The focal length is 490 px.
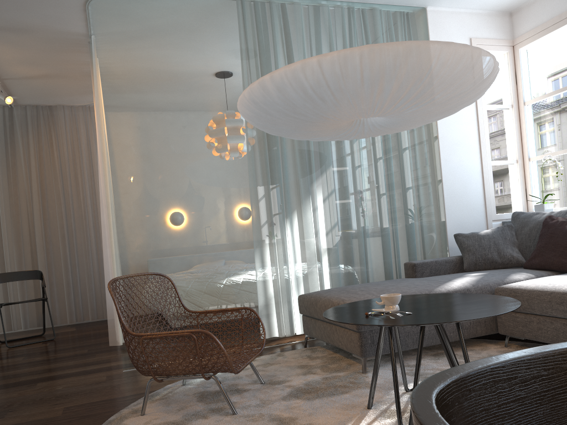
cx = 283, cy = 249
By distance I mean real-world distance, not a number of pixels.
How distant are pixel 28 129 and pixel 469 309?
5.83 m

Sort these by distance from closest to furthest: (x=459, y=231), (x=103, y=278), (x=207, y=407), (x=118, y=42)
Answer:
(x=207, y=407)
(x=118, y=42)
(x=459, y=231)
(x=103, y=278)

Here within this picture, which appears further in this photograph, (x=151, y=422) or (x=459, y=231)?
(x=459, y=231)

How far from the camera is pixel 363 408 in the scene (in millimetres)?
2278

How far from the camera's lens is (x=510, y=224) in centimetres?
402

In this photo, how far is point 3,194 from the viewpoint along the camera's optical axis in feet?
19.3

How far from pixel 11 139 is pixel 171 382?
174 inches

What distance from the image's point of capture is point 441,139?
14.5ft

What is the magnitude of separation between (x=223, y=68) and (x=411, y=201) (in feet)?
6.36

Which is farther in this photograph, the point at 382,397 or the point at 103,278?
the point at 103,278

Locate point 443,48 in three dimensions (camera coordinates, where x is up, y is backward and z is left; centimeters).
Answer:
(89, -218, -71)

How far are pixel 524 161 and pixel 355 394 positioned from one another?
3.35 meters

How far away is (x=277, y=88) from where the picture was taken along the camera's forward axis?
7.82 ft

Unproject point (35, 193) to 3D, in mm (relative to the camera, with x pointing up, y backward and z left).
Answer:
(684, -5988, 3030)

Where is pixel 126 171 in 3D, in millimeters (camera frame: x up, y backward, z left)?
(561, -3542, 1136)

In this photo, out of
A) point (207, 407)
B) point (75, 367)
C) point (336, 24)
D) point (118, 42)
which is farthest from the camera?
point (336, 24)

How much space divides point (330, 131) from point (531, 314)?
1612 mm

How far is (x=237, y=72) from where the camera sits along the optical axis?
12.5ft

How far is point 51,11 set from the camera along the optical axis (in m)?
3.84

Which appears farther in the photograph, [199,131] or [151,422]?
[199,131]

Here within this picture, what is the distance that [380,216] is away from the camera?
421cm

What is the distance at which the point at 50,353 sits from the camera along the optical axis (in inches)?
178

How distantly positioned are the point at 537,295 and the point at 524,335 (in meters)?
0.28
